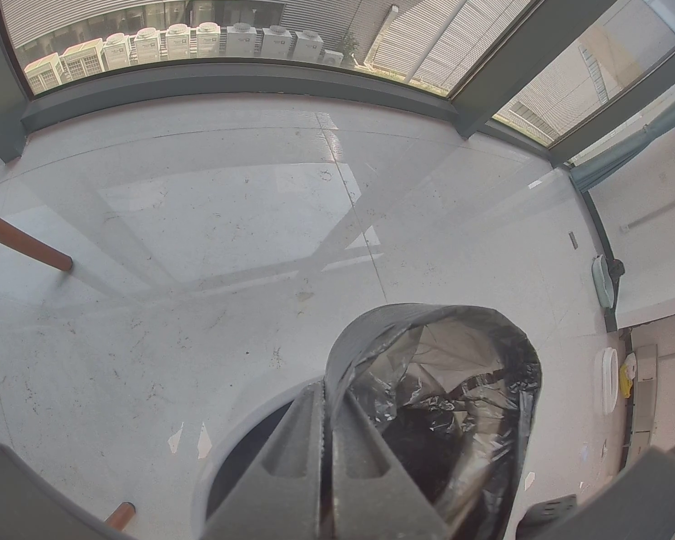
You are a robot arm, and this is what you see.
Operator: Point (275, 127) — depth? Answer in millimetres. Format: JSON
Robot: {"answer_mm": 494}
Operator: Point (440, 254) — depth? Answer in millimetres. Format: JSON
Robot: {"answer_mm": 574}
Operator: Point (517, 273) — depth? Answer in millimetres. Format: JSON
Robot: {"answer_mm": 712}
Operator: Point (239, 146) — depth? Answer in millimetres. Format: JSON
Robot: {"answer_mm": 444}
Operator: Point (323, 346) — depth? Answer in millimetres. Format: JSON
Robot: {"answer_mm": 401}
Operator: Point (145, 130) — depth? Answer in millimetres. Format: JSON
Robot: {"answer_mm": 368}
